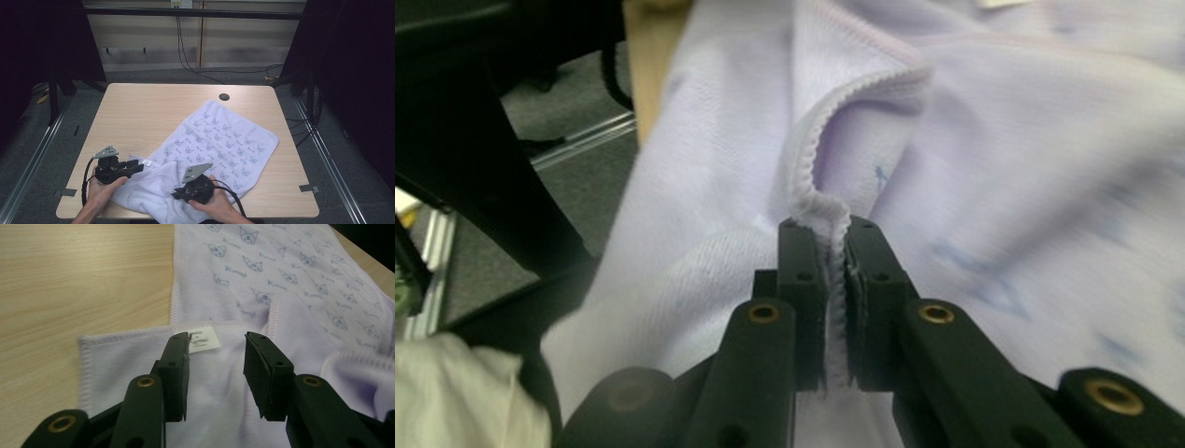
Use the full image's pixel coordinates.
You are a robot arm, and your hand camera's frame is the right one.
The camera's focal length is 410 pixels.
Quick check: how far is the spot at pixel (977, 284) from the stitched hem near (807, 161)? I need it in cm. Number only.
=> 7.8
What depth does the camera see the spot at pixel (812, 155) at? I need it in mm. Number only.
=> 133
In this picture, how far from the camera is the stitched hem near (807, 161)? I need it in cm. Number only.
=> 13.1
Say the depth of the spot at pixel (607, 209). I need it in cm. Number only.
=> 109.1
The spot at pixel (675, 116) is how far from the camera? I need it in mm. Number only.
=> 180
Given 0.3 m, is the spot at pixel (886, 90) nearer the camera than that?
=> Yes
